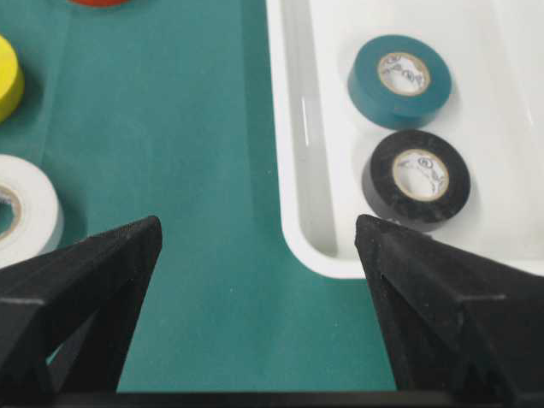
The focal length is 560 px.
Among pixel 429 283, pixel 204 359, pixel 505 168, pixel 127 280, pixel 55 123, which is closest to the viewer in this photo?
pixel 429 283

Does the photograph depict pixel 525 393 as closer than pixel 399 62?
Yes

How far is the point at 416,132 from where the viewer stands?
1.208 ft

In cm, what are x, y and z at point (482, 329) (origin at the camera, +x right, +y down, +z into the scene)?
(3.1, 1.9, 8.2)

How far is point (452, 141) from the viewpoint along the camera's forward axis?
394mm

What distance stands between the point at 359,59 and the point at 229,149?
112mm

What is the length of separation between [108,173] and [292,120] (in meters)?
0.119

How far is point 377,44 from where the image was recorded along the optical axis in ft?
1.304

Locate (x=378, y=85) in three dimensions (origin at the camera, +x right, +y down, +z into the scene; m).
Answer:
(0.073, -0.080, 0.381)

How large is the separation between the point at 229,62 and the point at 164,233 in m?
0.138

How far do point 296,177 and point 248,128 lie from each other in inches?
2.62

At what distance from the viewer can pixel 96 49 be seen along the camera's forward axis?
385 mm

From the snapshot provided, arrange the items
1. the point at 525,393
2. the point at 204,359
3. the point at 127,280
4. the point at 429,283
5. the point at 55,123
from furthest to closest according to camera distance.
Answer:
the point at 55,123 → the point at 204,359 → the point at 127,280 → the point at 429,283 → the point at 525,393

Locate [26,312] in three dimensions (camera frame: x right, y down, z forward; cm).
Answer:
(-3.8, 1.7, 8.7)

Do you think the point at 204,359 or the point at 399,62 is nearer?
the point at 204,359

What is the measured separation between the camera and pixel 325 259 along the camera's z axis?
0.300 metres

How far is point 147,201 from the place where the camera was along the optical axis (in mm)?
342

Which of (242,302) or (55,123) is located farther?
(55,123)

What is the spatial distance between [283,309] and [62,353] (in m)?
0.212

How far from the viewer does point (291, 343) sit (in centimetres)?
31.7

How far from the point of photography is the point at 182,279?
324 mm

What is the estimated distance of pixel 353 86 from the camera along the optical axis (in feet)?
1.273

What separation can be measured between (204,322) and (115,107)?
156 mm
